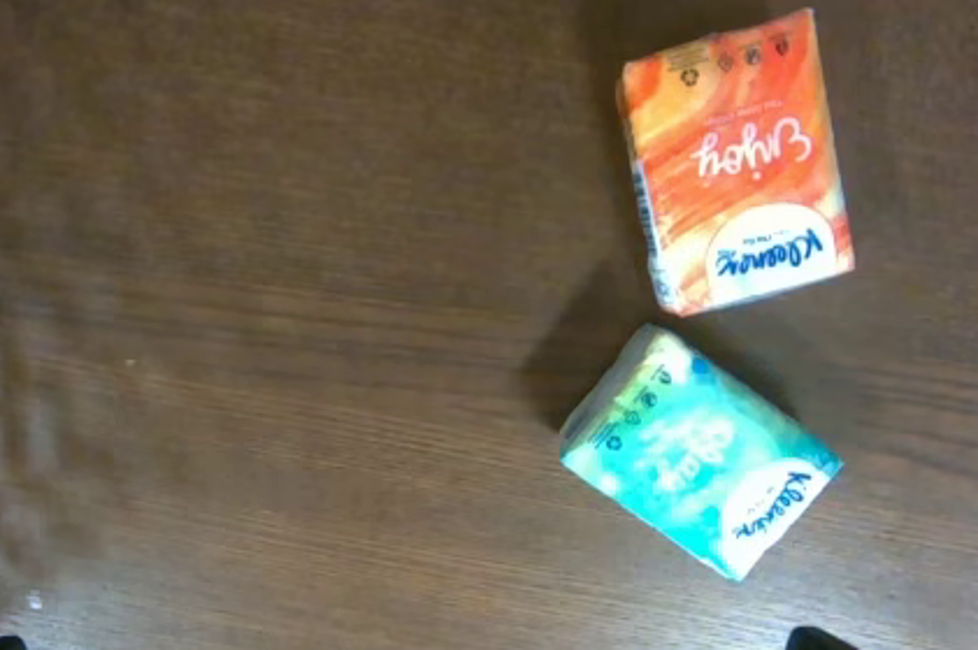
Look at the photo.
(1) Would the robot find the orange packet seen at (723, 105) narrow enough for its fingers, which open to 1 in? (Y/N)
Solution: N
(2) From what you can see on screen, is the orange packet seen at (723, 105) up or down from the teal packet seen at (677, 442)?
Solution: up
